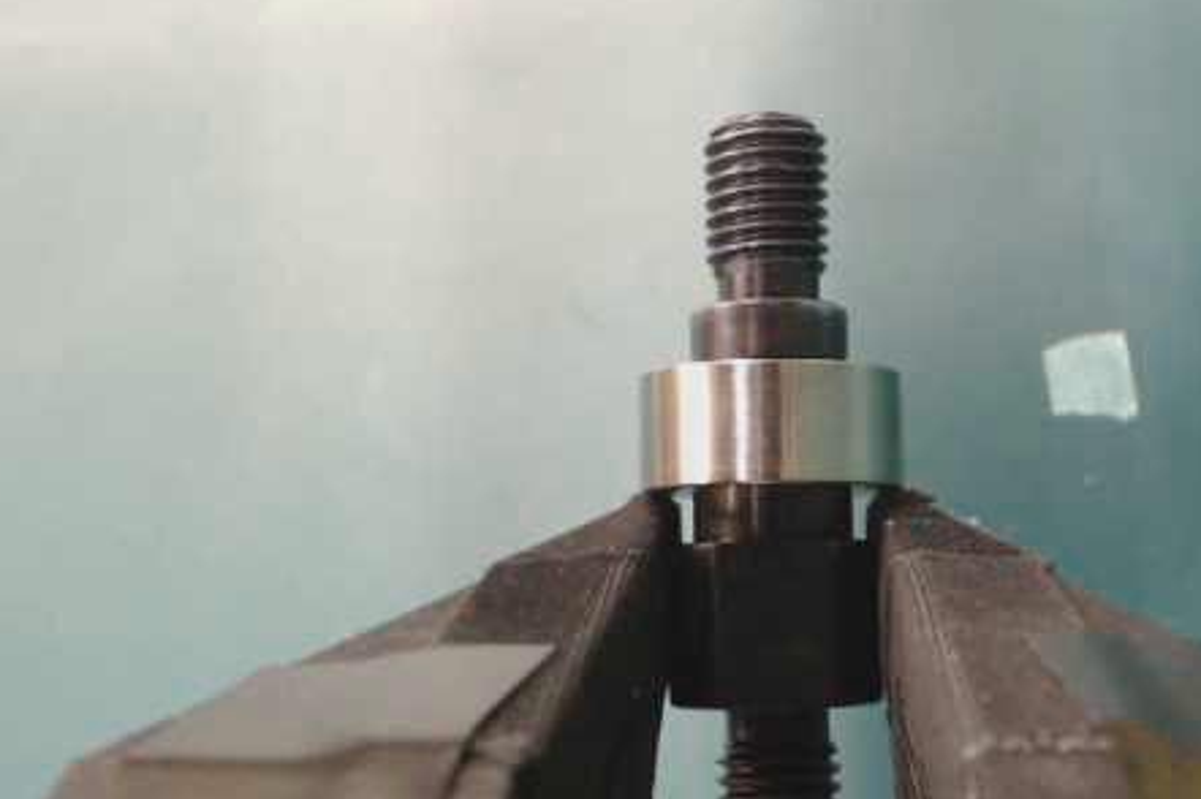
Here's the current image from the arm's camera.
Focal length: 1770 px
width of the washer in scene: 1.1 cm
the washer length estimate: 2.3 cm
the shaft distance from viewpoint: 16.2 cm
